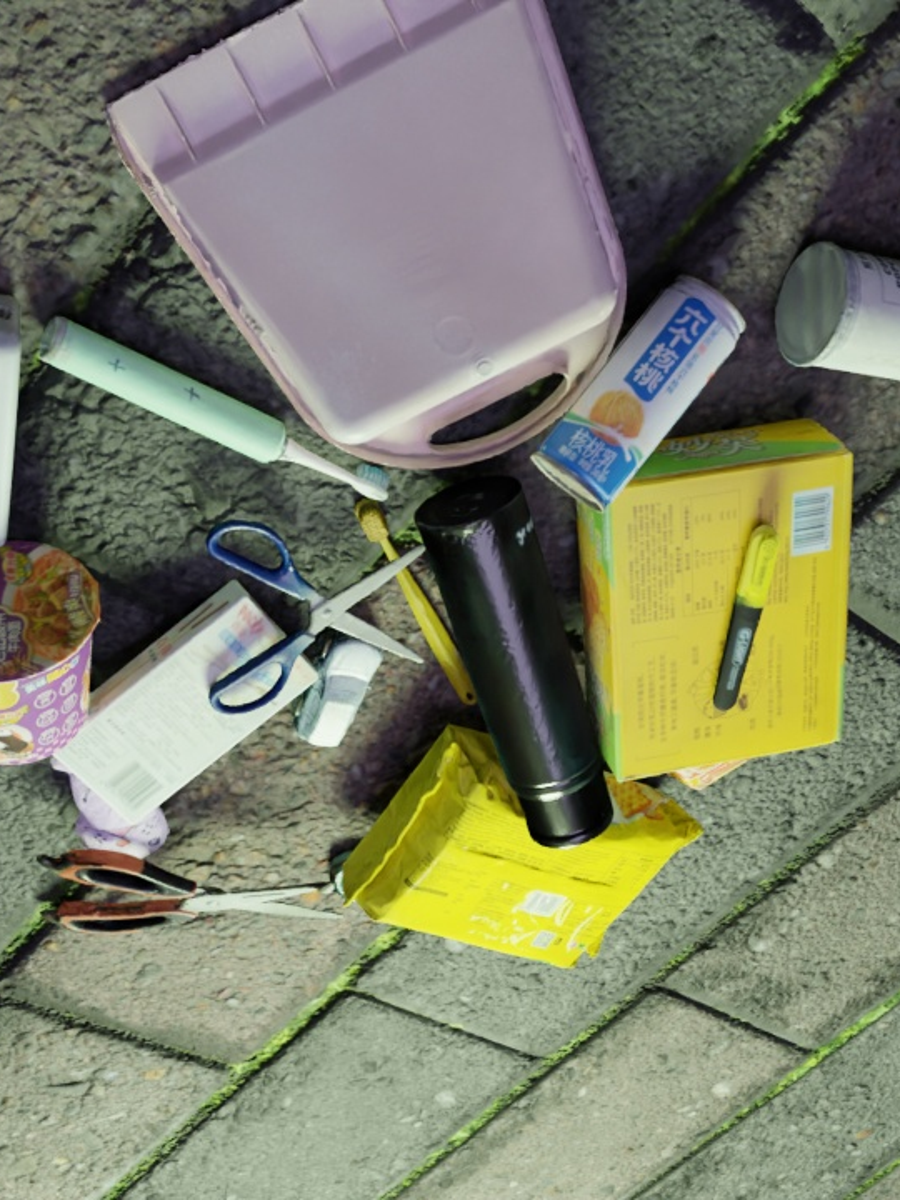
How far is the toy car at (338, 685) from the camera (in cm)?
101.0
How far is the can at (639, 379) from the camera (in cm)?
87.0
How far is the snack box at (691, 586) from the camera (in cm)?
97.1
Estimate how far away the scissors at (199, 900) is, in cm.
107.2
